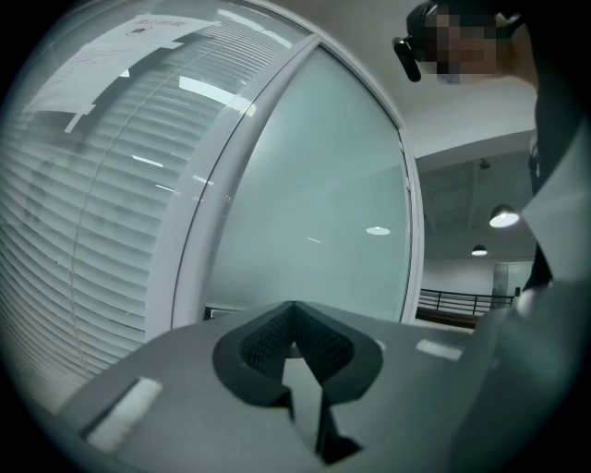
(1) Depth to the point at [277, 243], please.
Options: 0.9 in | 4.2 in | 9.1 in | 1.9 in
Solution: 9.1 in
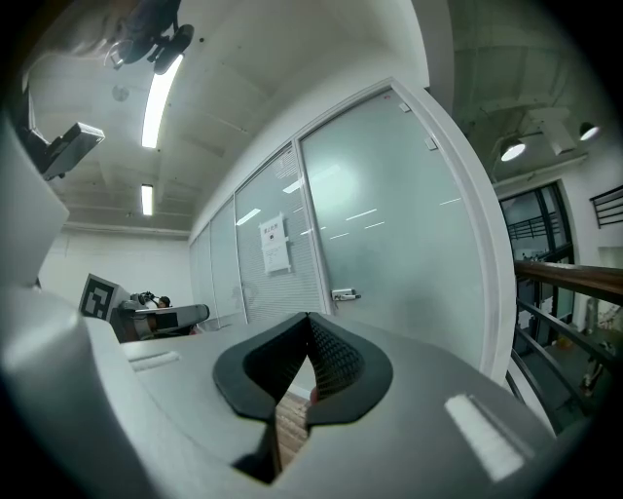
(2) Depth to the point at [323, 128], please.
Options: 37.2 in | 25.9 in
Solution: 37.2 in
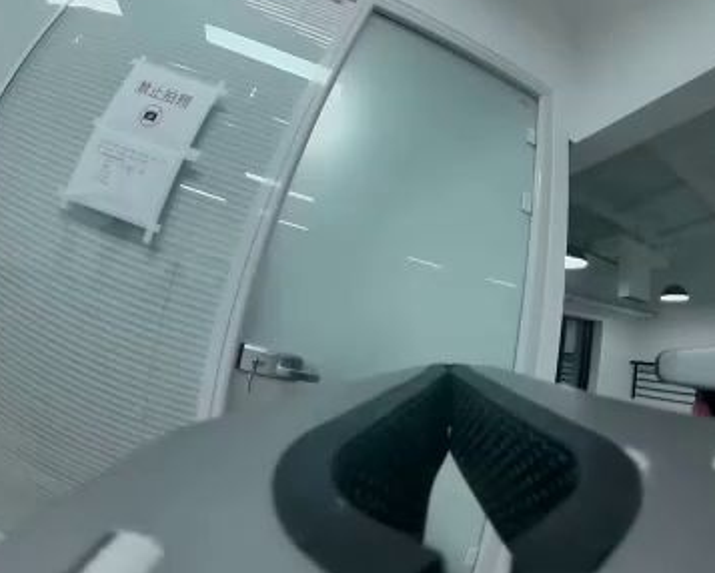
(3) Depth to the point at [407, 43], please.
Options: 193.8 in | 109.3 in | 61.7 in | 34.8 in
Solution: 34.8 in
